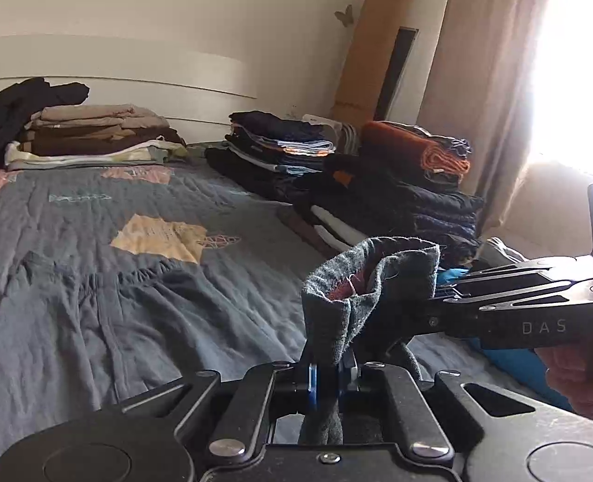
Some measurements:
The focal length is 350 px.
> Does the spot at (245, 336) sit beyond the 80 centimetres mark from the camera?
No.
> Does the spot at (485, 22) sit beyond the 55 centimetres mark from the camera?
Yes.
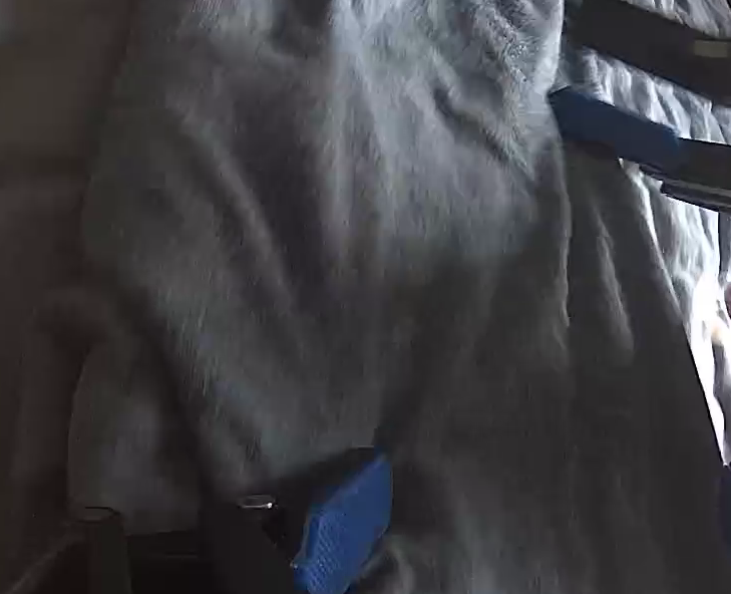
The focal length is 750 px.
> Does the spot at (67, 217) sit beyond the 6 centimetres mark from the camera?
Yes.
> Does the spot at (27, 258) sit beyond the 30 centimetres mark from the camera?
No.
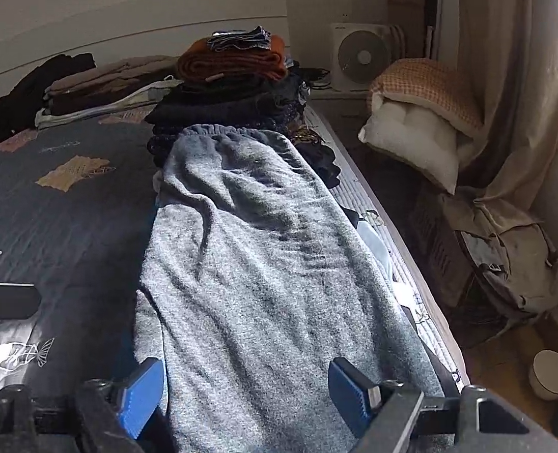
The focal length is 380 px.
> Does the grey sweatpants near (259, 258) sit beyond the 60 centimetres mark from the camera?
No.
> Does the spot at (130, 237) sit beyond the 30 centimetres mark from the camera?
Yes.
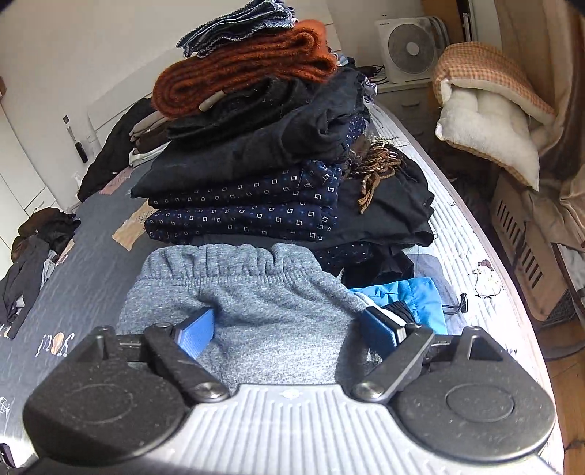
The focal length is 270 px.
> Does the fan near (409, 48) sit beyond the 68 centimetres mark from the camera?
Yes.
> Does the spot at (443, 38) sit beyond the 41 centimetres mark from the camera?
Yes.
